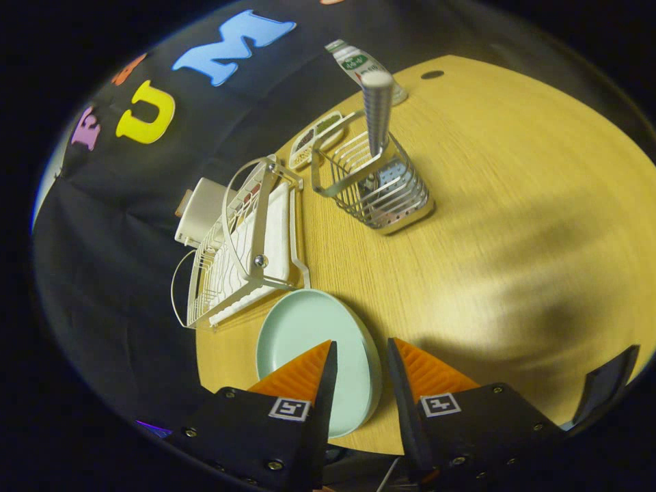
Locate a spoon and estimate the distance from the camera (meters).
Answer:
(377, 113), 0.085 meters

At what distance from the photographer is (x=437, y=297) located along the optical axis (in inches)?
6.20

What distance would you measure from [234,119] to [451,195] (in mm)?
732

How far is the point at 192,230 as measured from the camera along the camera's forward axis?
52.3cm

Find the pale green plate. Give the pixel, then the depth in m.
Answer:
(309, 328), 0.239 m

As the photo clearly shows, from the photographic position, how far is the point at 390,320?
18.0cm

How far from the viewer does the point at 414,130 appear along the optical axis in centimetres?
26.1

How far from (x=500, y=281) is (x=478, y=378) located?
8.5 centimetres

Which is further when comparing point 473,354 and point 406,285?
point 406,285

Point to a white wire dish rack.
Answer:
(239, 246)

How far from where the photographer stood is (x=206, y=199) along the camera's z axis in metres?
0.580

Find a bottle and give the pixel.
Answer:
(363, 68)

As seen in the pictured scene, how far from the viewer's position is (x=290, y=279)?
0.299 metres

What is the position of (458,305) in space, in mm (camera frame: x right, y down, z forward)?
(97, 51, 143)

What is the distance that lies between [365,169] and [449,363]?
171 millimetres

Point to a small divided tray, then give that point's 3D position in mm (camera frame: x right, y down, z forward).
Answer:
[318, 137], at (-14, -127, 204)

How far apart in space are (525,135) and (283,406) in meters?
0.317

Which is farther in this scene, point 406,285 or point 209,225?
point 209,225

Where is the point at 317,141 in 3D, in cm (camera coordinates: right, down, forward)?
(-1.4, -12.0, 20.3)

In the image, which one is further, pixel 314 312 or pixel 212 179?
pixel 212 179

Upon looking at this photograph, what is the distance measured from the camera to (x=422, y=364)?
94 millimetres

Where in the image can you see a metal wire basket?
(377, 184)

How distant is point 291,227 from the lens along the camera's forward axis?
330mm
